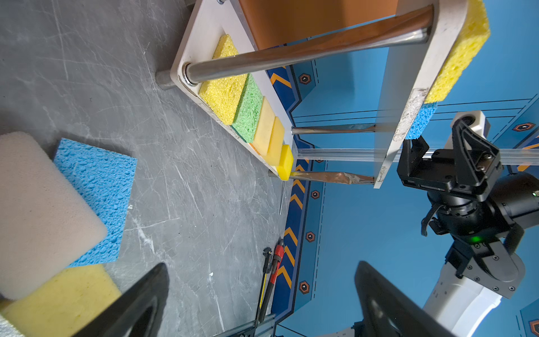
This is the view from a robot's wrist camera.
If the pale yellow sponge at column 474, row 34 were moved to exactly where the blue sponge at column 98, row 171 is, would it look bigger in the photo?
no
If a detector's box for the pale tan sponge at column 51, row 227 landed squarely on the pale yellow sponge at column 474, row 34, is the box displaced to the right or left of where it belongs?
right
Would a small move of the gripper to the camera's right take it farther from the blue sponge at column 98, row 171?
yes
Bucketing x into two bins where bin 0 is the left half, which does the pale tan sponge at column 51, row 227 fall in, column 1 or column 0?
column 0
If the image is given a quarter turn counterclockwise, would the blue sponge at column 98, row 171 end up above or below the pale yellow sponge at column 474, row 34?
below
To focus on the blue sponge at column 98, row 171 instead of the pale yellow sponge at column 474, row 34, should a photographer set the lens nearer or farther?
farther
